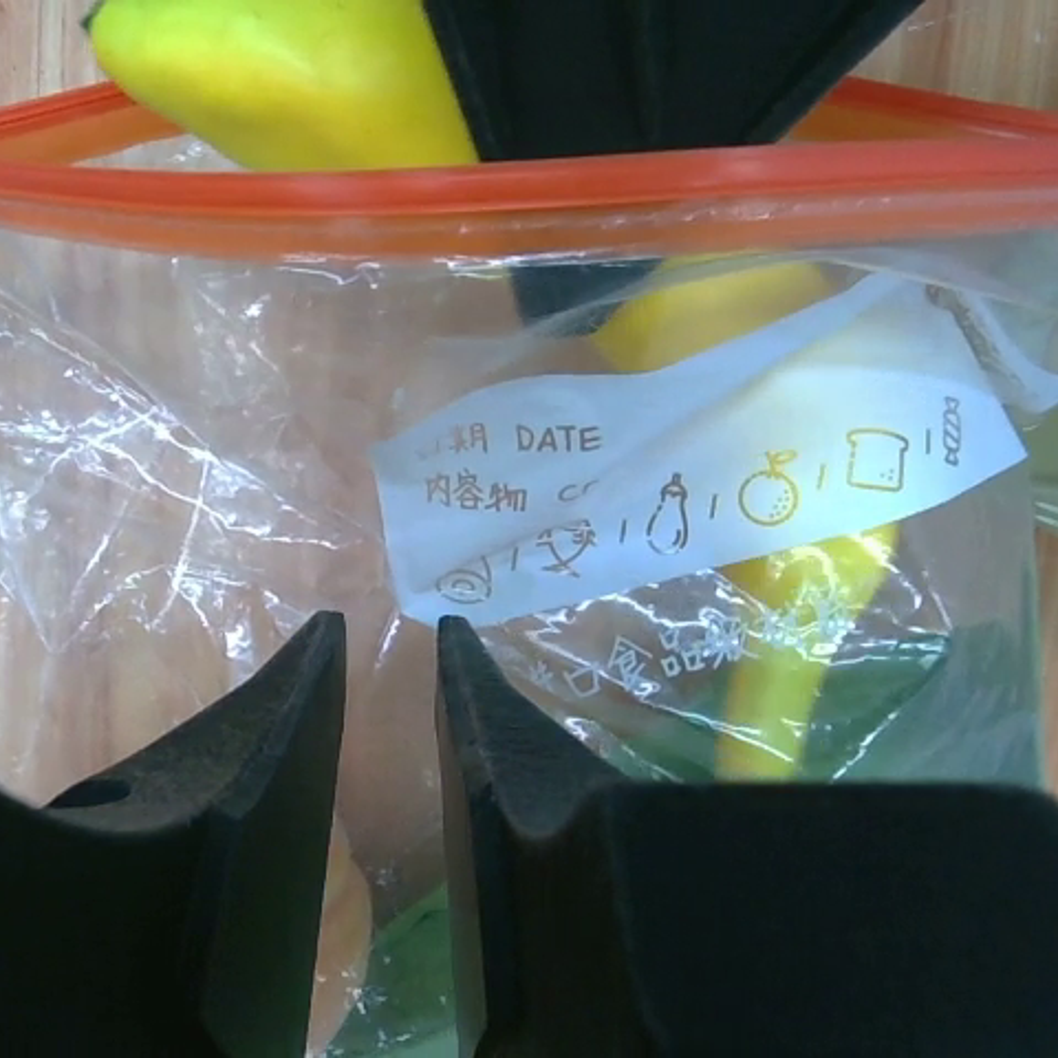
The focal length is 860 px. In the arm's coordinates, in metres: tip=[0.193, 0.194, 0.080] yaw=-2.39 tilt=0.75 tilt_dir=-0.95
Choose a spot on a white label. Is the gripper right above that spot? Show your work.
White label: pixel (552, 490)
Where the gripper would land: (367, 570)
Gap right in the picture ~ 0.029 m
Gap up in the picture ~ 0.025 m
Picture right, in the arm's axes = (cos(yaw), sin(yaw)) = (cos(-2.39), sin(-2.39)) = (-0.731, -0.683)
Picture up, in the arm's axes = (-sin(yaw), cos(yaw)) = (0.683, -0.731)
Move = gap right * picture right + gap up * picture up = 0.029 * (-0.731, -0.683) + 0.025 * (0.683, -0.731) = (-0.004, -0.038) m
New position = tip + move = (0.193, 0.194) + (-0.004, -0.038) = (0.189, 0.156) m
Distance to move = sqrt((-0.004)**2 + (-0.038)**2) = 0.038 m
Lined up (within 0.02 m)? 0.038 >= 0.02, so no
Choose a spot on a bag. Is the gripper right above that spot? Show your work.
Bag: pixel (203, 406)
Where the gripper would land: (367, 570)
Gap right in the picture ~ -0.040 m
Gap up in the picture ~ 0.040 m
Picture right, in the arm's axes = (cos(yaw), sin(yaw)) = (cos(-2.39), sin(-2.39)) = (-0.731, -0.683)
Picture up, in the arm's axes = (-sin(yaw), cos(yaw)) = (0.683, -0.731)
Move = gap right * picture right + gap up * picture up = -0.040 * (-0.731, -0.683) + 0.040 * (0.683, -0.731) = (0.057, -0.002) m
New position = tip + move = (0.193, 0.194) + (0.057, -0.002) = (0.250, 0.192) m
Distance to move = sqrt(0.057**2 + (-0.002)**2) = 0.057 m
Lined up (within 0.02 m)? 0.057 >= 0.02, so no
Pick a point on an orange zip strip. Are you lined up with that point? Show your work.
Orange zip strip: pixel (992, 170)
Where the gripper would land: (367, 570)
Gap right in the picture ~ 0.079 m
Gap up in the picture ~ 0.071 m
Picture right, in the arm's axes = (cos(yaw), sin(yaw)) = (cos(-2.39), sin(-2.39)) = (-0.731, -0.683)
Picture up, in the arm's axes = (-sin(yaw), cos(yaw)) = (0.683, -0.731)
Move = gap right * picture right + gap up * picture up = 0.079 * (-0.731, -0.683) + 0.071 * (0.683, -0.731) = (-0.009, -0.106) m
New position = tip + move = (0.193, 0.194) + (-0.009, -0.106) = (0.184, 0.088) m
Distance to move = sqrt((-0.009)**2 + (-0.106)**2) = 0.106 m
Lined up (within 0.02 m)? 0.106 >= 0.02, so no
